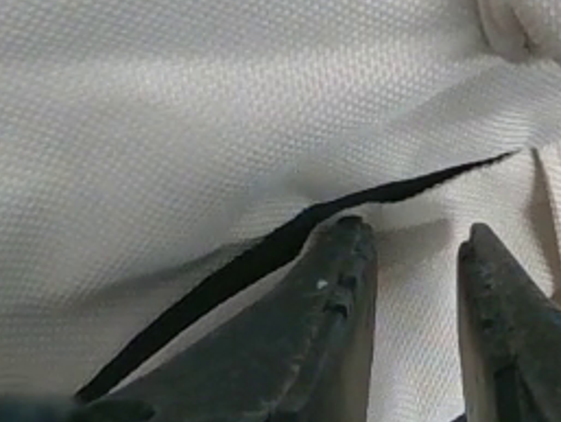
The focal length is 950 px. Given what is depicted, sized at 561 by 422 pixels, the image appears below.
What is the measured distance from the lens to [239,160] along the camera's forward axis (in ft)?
0.407

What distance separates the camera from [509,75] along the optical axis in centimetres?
13.3

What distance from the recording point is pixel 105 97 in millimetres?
114

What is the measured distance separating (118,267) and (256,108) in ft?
0.089

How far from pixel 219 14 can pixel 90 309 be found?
4.3cm

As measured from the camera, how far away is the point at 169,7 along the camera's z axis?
0.356ft

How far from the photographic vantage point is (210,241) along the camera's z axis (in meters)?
0.131

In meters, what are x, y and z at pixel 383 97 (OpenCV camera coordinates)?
(0.014, -0.015, 0.126)

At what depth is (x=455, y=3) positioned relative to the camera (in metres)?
0.120

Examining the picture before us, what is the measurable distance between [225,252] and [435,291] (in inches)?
1.53

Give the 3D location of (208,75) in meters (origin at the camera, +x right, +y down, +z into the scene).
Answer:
(-0.008, -0.017, 0.116)

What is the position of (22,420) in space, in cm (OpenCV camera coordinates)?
(-0.9, 0.8, 3.7)

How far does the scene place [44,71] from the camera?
0.110 metres

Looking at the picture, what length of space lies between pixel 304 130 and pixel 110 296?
0.033 m

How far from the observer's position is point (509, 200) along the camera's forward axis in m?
0.153

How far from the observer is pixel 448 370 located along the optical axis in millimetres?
161
